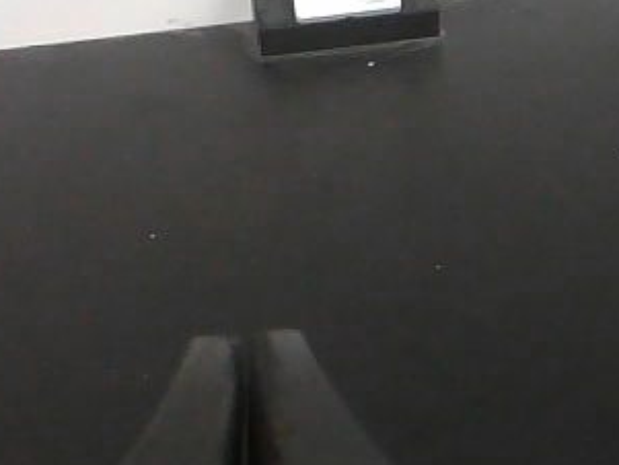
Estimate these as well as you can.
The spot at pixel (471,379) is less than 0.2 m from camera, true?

no

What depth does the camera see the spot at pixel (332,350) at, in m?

In this image, the depth of the spot at pixel (332,350) is roughly 0.487 m.

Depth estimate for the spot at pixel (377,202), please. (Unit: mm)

Measured from the camera, the spot at pixel (377,202) is 601 mm away.

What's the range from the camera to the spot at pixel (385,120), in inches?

The estimated depth of the spot at pixel (385,120) from the camera is 27.3 in.

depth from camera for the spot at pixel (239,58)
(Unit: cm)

The spot at pixel (239,58) is at a depth of 80.6 cm.

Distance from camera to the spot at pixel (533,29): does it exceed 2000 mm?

no

